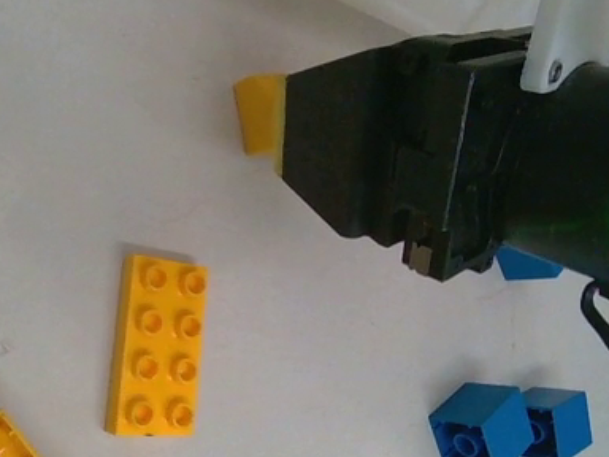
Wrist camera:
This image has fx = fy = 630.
Please tell me the depth of the loose yellow bricks at (157, 343) as seen from the camera. Report lengths in m. A rough figure will do.
About 0.22 metres
Does the point at (248, 268) lie farther from the camera than the point at (34, 373)? True or false?
True
Measure the point at (311, 105) to the loose yellow bricks at (157, 343), straight line. Report lengths in m. A rough figure will do.
About 0.10 metres
Need depth of the point at (0, 243) from the camera. Report lengths in m. A rough figure will do.
About 0.19 metres
distance from camera to the point at (528, 205)? Report lengths in m. A rough figure will do.
About 0.17 metres
